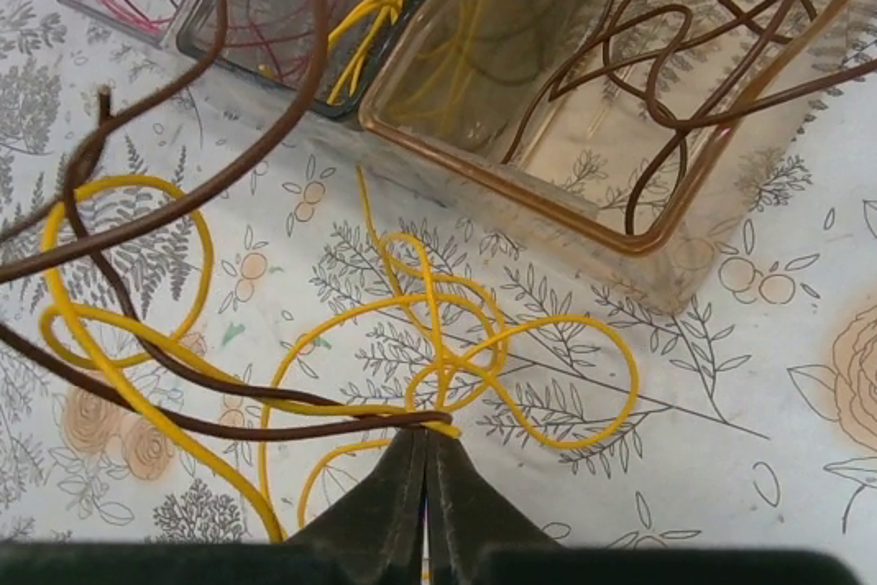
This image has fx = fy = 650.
- Is the horizontal gap from the flowery cloth seen at column 795, row 421 to the left edge bigger than half the image width?
= yes
- Of the two sideways gaps around the flowery cloth seen at column 795, row 421, is the gap to the left border the larger one?
= yes
